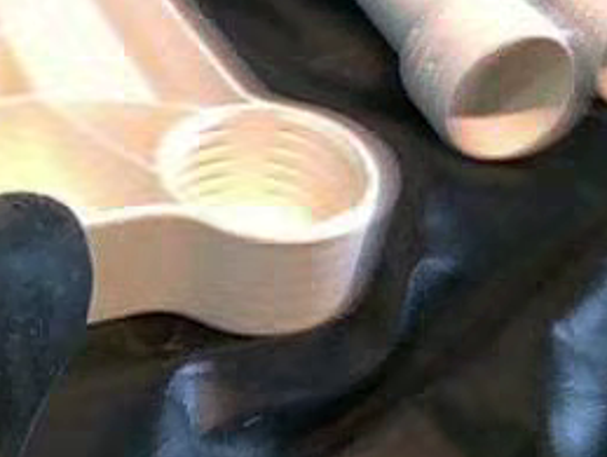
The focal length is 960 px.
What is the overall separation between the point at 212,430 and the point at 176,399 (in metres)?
0.010

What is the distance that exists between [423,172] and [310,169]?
57 mm

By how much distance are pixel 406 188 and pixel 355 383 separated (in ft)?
0.271

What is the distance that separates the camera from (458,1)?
30.3cm

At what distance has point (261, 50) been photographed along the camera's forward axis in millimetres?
332

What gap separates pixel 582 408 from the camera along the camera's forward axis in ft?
0.676

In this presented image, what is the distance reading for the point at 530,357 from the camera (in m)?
0.217

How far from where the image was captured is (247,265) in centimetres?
21.5

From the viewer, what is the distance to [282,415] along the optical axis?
7.68 inches

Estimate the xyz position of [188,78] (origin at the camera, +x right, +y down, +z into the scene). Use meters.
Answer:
(-0.034, -0.044, 0.279)

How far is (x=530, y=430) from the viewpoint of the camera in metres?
0.200

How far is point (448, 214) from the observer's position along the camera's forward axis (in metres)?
0.264

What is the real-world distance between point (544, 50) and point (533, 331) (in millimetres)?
112

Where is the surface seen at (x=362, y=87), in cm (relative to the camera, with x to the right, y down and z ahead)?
(2.0, -4.7, 31.9)

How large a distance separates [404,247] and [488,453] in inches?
2.72

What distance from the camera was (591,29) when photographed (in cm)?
33.4

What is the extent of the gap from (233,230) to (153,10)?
0.122 m

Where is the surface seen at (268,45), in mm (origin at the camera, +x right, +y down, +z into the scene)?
(-12, -65, 337)
